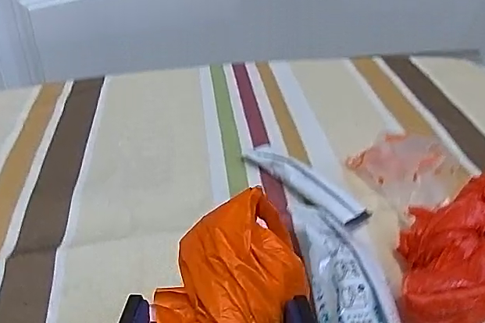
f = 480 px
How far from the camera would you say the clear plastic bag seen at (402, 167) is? 25.1 cm
